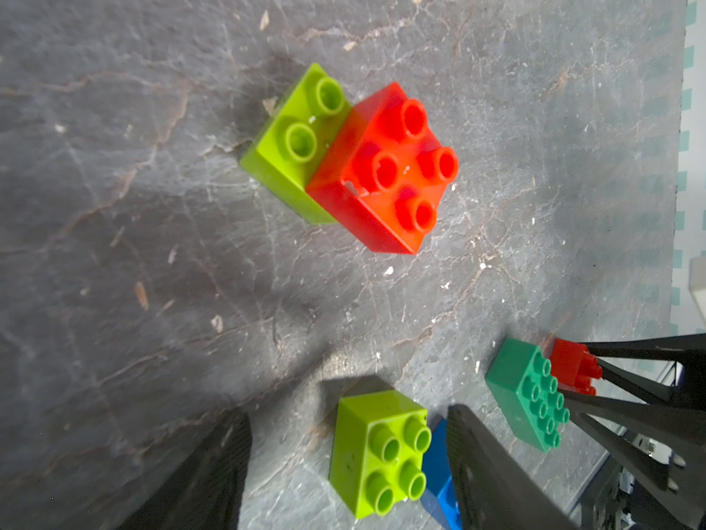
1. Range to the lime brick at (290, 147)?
0.076 meters
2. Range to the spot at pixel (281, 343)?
0.103 meters
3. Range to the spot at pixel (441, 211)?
0.149 meters
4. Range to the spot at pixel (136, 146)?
0.076 meters
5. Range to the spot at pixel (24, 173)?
0.064 meters
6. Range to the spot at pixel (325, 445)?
0.117 meters
